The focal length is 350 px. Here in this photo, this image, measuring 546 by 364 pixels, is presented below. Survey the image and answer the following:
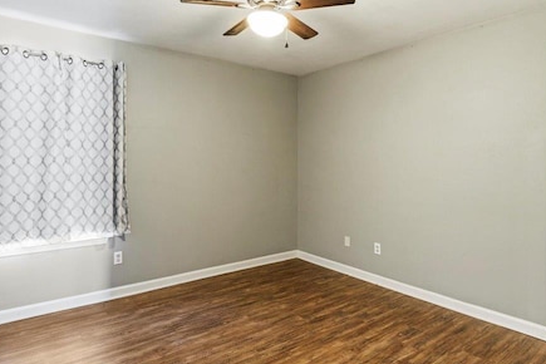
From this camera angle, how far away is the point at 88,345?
252 centimetres

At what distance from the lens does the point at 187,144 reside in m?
3.84

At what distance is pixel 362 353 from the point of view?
247 cm

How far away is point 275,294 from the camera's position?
3542 mm

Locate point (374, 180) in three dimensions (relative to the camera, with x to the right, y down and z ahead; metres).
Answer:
(1.12, -0.03, 3.88)

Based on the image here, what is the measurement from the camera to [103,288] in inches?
131

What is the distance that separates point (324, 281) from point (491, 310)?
1.55 m

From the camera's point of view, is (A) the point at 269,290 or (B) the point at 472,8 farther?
(A) the point at 269,290

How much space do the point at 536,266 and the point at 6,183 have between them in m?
4.23

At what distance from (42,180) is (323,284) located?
9.56 feet

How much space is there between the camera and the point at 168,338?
2648 mm

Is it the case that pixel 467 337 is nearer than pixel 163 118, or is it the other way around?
pixel 467 337

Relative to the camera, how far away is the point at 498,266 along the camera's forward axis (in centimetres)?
296

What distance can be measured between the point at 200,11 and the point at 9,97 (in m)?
1.71

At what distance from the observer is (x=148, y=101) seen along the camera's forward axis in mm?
3536

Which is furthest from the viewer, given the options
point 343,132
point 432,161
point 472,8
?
point 343,132

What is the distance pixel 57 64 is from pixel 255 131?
2251mm

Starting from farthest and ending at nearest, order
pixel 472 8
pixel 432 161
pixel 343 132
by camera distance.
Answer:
pixel 343 132 → pixel 432 161 → pixel 472 8

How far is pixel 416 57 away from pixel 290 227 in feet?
8.53

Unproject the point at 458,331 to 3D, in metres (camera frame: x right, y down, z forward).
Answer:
(1.45, 1.17, 2.82)

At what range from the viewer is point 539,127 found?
2.70 metres

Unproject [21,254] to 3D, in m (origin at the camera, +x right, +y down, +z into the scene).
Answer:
(-2.13, 0.61, 2.88)
